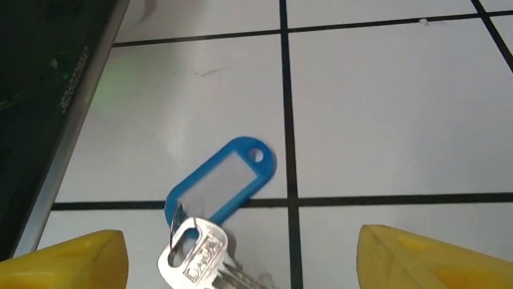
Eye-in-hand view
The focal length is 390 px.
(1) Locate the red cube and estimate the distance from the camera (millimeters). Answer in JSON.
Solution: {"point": null, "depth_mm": null}
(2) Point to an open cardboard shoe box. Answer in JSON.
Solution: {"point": null}
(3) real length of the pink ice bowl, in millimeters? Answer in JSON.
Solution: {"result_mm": null}
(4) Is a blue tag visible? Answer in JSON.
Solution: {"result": true}
